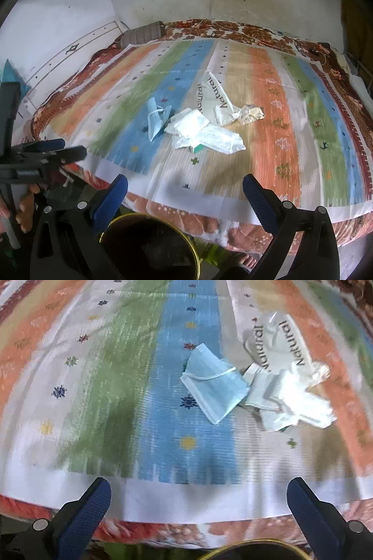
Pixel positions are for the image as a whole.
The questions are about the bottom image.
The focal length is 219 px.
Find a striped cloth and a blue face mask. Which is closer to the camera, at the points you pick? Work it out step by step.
Striped cloth: pixel (109, 363), depth ~ 30.8 cm
Blue face mask: pixel (214, 384), depth ~ 27.2 cm
Comparison: 27.2 < 30.8
Closer: blue face mask
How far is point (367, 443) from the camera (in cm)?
33.1
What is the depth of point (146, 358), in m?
0.33
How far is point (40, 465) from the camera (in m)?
0.21
